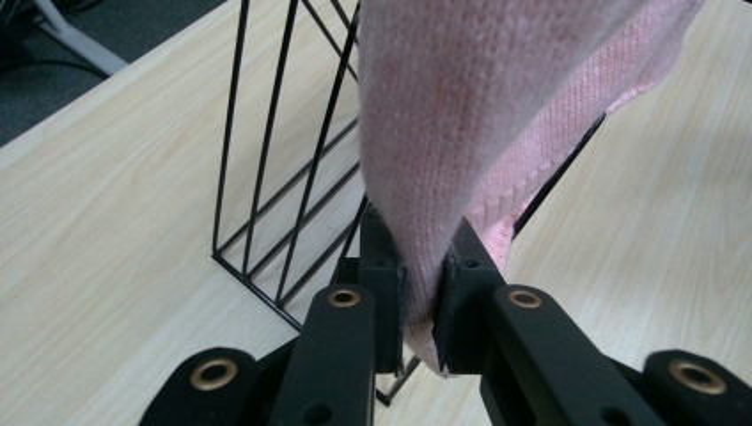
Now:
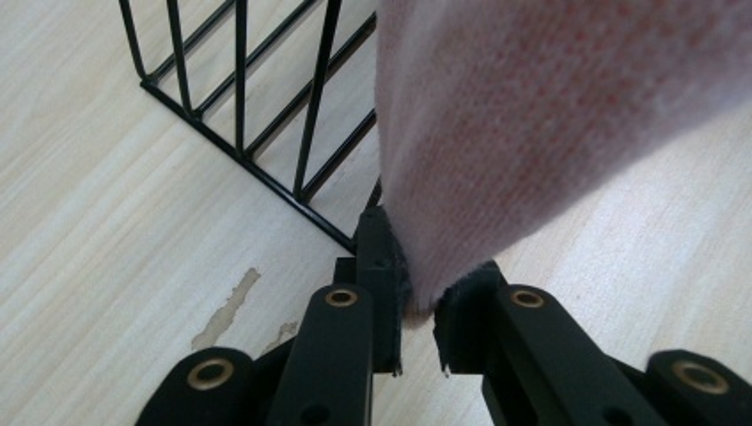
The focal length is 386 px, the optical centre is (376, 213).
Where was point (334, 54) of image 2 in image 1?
[336, 237]
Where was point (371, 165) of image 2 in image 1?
hidden
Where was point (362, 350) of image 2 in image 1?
on the gripper
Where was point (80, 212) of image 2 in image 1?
[165, 342]
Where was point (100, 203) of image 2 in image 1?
[179, 336]
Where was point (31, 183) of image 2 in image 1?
[133, 321]
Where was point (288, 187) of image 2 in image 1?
[304, 327]
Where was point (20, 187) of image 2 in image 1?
[126, 324]
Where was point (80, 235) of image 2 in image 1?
[164, 358]
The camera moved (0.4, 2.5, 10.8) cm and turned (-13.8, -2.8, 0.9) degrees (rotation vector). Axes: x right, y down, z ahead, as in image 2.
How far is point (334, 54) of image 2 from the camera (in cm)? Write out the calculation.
Match in image 1: (336, 237)
Lens distortion: small
Corrected for the turn = (336, 237) rotated by (13.8, 2.8, -0.9) degrees = (354, 144)
Parallax in y = 144 - 54 = 90 px
Pixels from centre = 144 - 213 = -69 px
Depth = (focal length * move down - pixels from centre * move ahead) / parallax = (386 * 2.5 - (-69) * 10.8) / 90 = (965 - (-745.2)) / 90 = 1710.2 / 90 = 19.0 cm
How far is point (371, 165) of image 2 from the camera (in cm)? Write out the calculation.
Match in image 1: hidden, so can't triangulate
Depth ~ 17.4 cm
